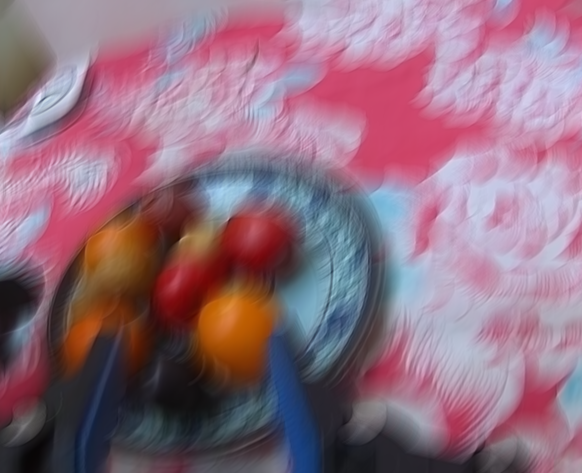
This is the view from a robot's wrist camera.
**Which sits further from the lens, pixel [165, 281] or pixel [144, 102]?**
Pixel [144, 102].

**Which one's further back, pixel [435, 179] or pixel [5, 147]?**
Pixel [5, 147] is the more distant one.

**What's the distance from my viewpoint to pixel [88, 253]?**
Roughly 185 mm from the viewpoint.

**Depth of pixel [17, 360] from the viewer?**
Roughly 189 mm.

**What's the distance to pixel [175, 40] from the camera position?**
407 mm or so.

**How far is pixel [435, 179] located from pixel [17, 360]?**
Somewhere around 225 mm.

